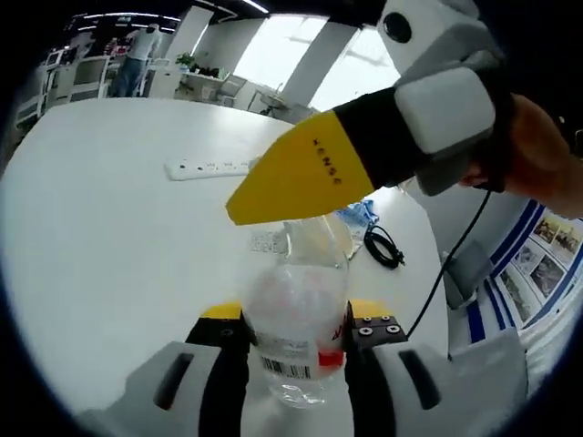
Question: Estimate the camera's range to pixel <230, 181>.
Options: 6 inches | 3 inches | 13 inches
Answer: 13 inches

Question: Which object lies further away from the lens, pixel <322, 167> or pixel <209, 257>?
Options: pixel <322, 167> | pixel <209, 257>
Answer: pixel <209, 257>

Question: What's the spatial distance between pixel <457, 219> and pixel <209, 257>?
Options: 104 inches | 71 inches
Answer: 104 inches

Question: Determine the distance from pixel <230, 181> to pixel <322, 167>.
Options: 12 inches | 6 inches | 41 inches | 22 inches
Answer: 12 inches

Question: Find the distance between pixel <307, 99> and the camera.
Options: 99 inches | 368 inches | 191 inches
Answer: 99 inches

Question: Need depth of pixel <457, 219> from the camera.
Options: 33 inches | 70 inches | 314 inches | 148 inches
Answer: 70 inches

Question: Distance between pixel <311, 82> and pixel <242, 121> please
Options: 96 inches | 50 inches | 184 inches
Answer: 96 inches

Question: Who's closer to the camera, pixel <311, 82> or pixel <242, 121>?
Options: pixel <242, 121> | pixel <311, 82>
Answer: pixel <242, 121>

